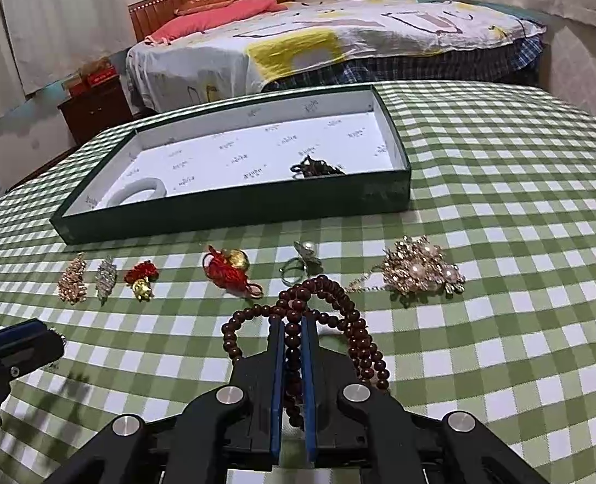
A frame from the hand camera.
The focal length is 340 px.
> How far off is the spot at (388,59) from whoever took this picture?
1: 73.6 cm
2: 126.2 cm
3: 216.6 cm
1
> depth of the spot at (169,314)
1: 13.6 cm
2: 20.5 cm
2
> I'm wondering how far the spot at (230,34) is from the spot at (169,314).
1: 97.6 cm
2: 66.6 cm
1
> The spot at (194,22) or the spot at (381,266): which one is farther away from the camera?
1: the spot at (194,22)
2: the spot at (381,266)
1
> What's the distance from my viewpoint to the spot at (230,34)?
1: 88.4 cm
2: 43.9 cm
1
